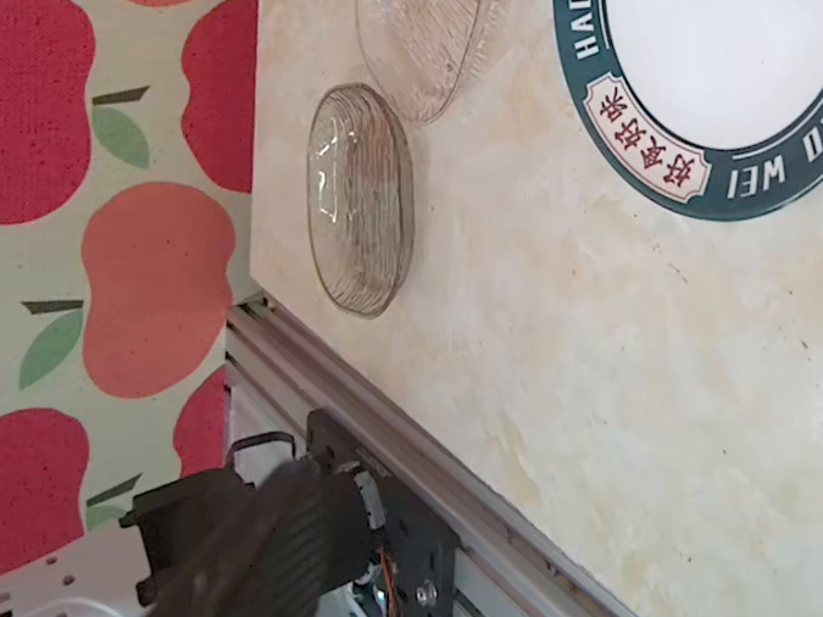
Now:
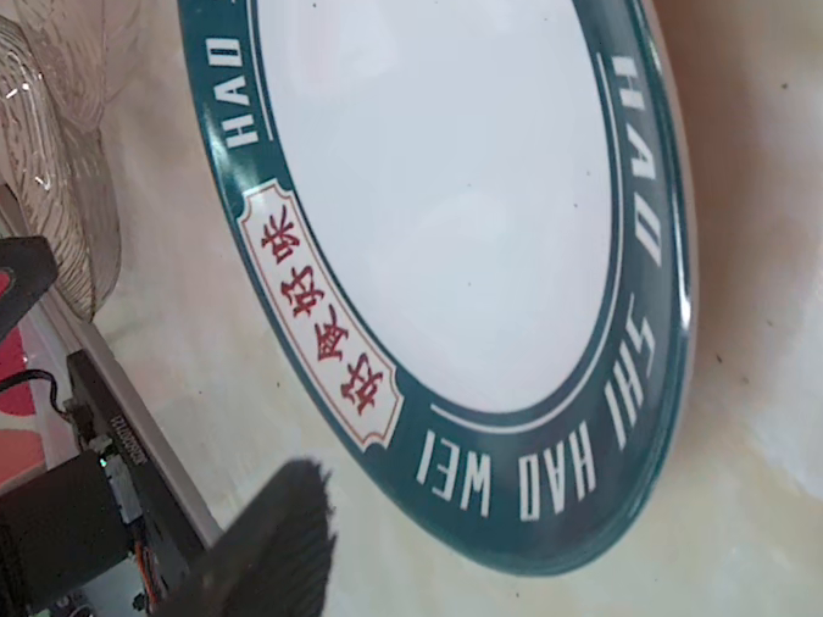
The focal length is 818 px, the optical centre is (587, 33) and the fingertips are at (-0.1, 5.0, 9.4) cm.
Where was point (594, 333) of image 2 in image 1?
out of view
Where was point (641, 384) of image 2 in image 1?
out of view
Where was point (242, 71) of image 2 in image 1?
[591, 10]
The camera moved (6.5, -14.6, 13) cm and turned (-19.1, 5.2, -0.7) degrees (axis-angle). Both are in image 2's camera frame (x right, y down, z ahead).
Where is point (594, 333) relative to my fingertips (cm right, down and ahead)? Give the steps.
Same point in image 1: out of view, so can't triangulate
Depth ≈ 14.9 cm
Right of the camera ≈ 0.1 cm
Down from the camera ≈ 5.1 cm
From the fingertips = (right, down, depth) − fingertips = (0.1, 5.1, 14.9) − (-0.1, 5.0, 9.4) = (0.2, 0.1, 5.5) cm
Between the fingers? no
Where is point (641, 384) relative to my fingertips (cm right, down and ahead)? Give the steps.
Same point in image 1: out of view, so can't triangulate
Depth ≈ 13.1 cm
Right of the camera ≈ 0.9 cm
Down from the camera ≈ 5.3 cm
From the fingertips = (right, down, depth) − fingertips = (0.9, 5.3, 13.1) − (-0.1, 5.0, 9.4) = (1.0, 0.3, 3.7) cm
Between the fingers? no
